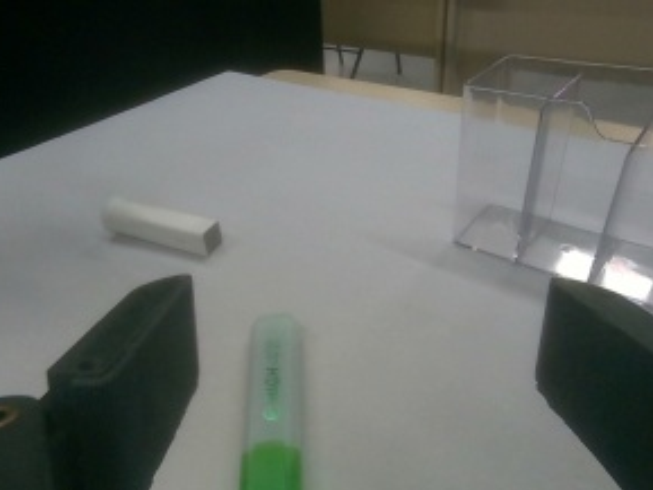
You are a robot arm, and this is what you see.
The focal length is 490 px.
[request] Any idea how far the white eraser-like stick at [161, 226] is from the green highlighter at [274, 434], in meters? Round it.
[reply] 0.18
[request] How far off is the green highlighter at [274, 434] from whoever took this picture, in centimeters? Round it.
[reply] 20
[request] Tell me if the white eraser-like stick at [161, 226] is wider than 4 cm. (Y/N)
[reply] N
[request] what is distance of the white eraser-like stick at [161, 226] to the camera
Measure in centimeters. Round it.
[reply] 33
